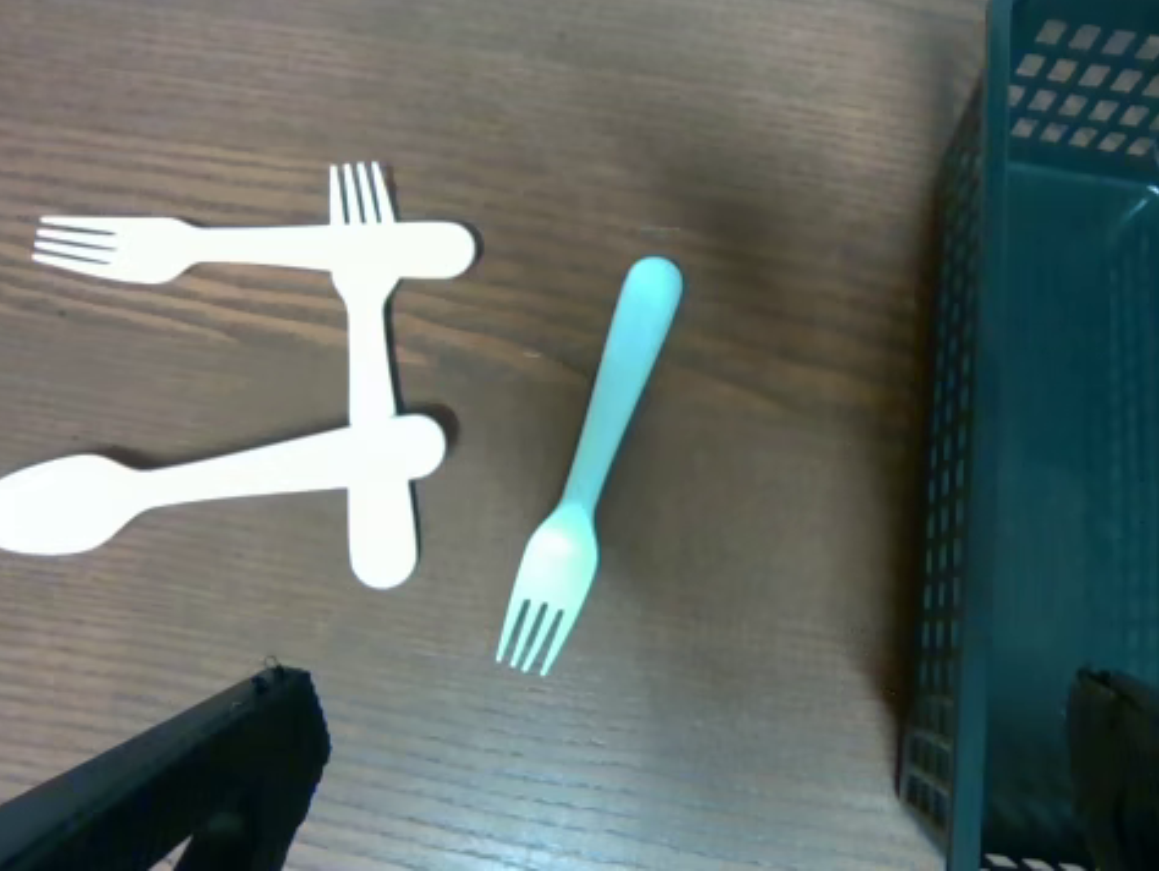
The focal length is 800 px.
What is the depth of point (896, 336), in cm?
31.5
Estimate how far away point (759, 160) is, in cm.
33.1
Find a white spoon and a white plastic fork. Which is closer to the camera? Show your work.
White spoon: at (57, 505), depth: about 27.0 cm
White plastic fork: at (118, 248), depth: about 30.0 cm
Comparison: 27.0 < 30.0
Closer to the camera: white spoon
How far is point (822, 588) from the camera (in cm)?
28.9
